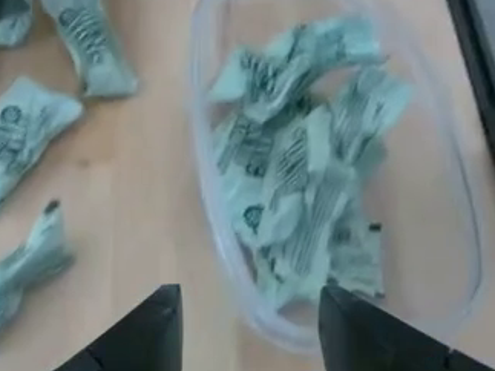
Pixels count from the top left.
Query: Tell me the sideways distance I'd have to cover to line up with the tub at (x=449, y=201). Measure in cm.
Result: Approximately 10 cm right.
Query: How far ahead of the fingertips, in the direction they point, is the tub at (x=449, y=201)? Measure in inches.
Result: 5 in forward.
